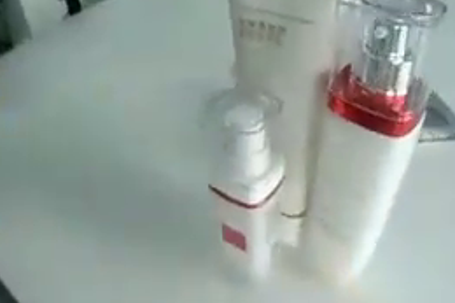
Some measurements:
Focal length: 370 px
The slim white bottle at pixel 245,179 has a depth from the camera of 6.1 in.
The slim white bottle at pixel 245,179 is roughly 1.2 in across.
